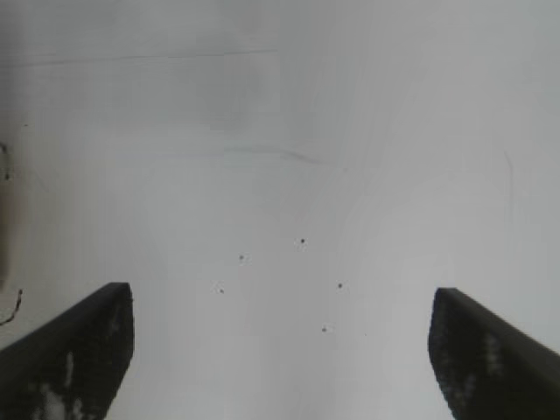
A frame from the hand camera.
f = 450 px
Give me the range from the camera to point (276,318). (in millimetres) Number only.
333
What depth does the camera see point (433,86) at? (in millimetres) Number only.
319
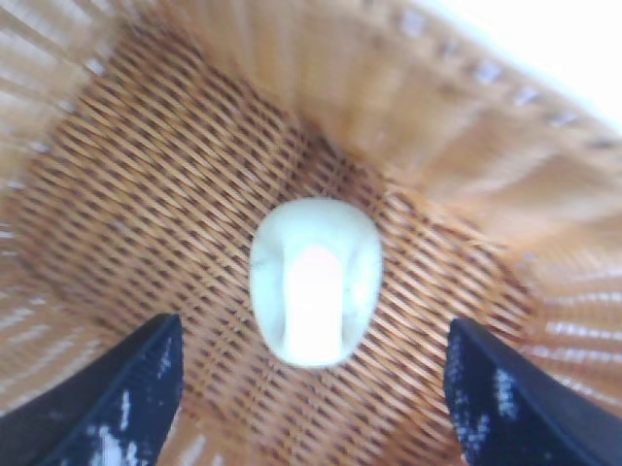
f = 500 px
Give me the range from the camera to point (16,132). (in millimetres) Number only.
205
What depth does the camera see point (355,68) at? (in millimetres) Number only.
156
